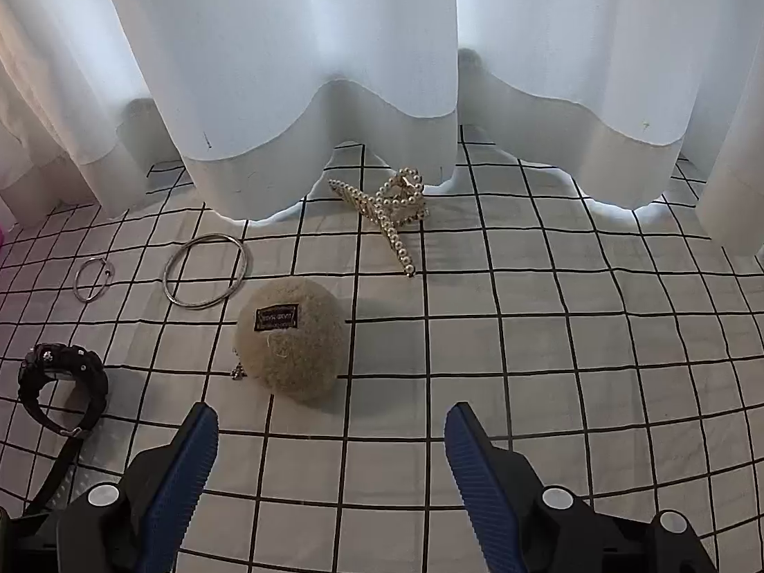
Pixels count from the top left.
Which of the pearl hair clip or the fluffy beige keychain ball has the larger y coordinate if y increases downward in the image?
the fluffy beige keychain ball
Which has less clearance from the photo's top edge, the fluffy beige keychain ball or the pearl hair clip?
the pearl hair clip
